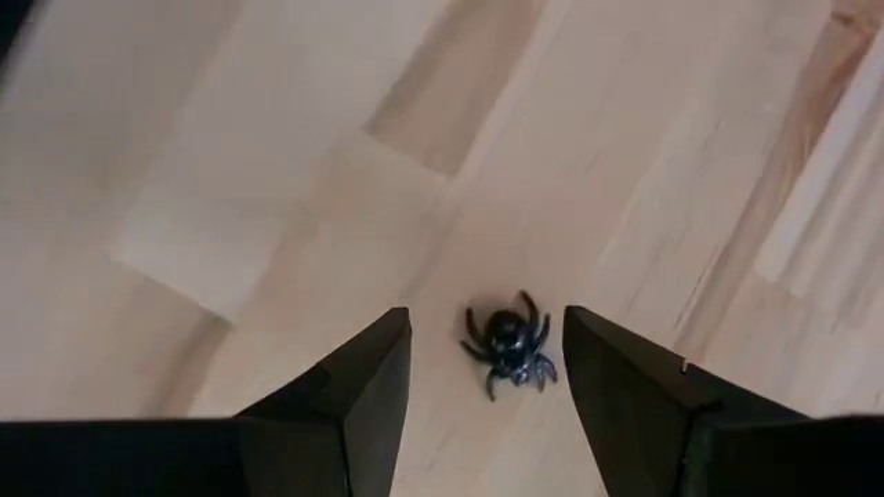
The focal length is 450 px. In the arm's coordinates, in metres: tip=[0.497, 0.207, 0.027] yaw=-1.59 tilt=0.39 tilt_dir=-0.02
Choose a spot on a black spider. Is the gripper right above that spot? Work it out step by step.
Black spider: at (507, 340)
Going straight down, the gripper lands at: (485, 311)
Gap right in the image ~ 0.007 m
Gap up in the image ~ -0.008 m
Image right, in the arm's axes = (cos(yaw), sin(yaw)) = (cos(-1.59), sin(-1.59)) = (-0.019, -1.000)
Image up, in the arm's axes = (-sin(yaw), cos(yaw)) = (1.000, -0.019)
Move = gap right * image right + gap up * image up = 0.007 * (-0.019, -1.000) + (-0.008) * (1.000, -0.019) = (-0.008, -0.007) m
New position = tip + move = (0.497, 0.207) + (-0.008, -0.007) = (0.489, 0.200) m
Length of the move = sqrt((-0.008)**2 + (-0.007)**2) = 0.011 m
Lined up (within 0.02 m)? 0.011 < 0.02, so yes
